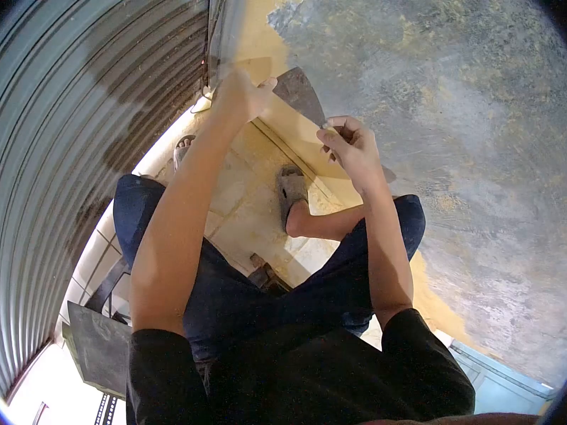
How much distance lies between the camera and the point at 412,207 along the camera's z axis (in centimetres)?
40.3

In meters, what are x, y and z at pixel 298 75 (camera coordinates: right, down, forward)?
(0.027, -0.241, 0.328)

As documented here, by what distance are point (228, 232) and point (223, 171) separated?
0.749 feet

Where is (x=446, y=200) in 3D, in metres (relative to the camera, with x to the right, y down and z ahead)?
(0.371, -0.028, 0.394)

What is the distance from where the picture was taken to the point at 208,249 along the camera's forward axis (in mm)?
333

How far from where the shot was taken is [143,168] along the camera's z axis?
653 mm

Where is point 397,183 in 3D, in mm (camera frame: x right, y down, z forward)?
(289, -74, 497)

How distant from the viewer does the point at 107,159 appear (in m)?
0.454

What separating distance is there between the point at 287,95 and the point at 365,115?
0.174m

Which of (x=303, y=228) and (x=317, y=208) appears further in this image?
(x=317, y=208)

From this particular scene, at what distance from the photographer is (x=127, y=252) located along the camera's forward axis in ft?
0.697

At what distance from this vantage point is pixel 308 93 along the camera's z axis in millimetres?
332

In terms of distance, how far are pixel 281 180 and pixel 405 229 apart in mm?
484

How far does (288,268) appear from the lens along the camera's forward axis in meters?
0.868

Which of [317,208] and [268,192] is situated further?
[317,208]

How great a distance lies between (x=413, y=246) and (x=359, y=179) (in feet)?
0.694

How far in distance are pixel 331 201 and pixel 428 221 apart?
44.1cm

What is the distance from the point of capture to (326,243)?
92.1 centimetres

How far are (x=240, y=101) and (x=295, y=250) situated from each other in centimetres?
72.8

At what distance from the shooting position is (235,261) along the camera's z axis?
801mm
